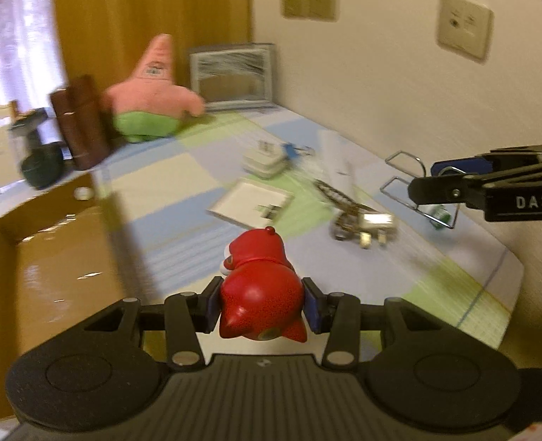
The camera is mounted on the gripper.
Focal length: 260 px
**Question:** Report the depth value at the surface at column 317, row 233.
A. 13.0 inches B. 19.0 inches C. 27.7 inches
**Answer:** A

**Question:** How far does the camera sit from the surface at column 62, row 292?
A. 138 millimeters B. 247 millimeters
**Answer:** B

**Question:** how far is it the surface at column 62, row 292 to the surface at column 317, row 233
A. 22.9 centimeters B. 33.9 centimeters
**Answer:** B

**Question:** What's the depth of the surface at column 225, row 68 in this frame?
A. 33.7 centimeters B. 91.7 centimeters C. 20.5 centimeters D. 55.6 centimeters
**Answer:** D

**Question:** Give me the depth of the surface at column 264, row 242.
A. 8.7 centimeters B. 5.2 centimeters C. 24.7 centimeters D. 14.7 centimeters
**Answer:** D

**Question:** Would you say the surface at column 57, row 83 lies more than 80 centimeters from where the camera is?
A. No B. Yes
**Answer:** A

